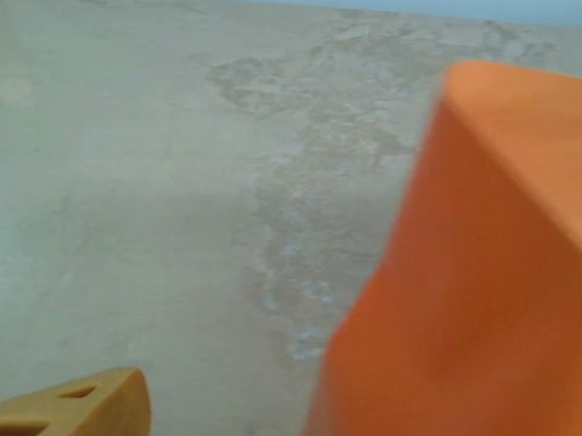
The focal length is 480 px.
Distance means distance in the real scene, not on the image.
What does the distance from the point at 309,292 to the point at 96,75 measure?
264 mm

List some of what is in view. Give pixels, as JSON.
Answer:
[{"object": "paper", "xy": [514, 312]}]

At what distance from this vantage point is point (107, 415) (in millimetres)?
81

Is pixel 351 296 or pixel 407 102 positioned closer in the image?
pixel 351 296

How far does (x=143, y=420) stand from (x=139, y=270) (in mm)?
195

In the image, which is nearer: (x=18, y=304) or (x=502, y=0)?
(x=18, y=304)

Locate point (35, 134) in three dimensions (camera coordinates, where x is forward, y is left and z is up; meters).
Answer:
(0.347, 0.183, 0.060)

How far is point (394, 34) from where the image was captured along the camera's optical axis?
1.627 ft

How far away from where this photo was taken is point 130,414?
90mm

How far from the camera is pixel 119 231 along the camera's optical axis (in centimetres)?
29.9

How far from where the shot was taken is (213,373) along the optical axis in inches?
9.68

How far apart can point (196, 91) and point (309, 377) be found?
25.5 centimetres

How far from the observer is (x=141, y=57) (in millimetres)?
422

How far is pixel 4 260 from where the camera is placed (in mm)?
278

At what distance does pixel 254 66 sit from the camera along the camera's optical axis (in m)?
0.430

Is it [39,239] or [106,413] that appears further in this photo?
[39,239]

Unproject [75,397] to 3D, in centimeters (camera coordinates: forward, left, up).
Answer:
(8.0, 3.6, -3.0)

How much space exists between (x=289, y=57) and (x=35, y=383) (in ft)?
1.101
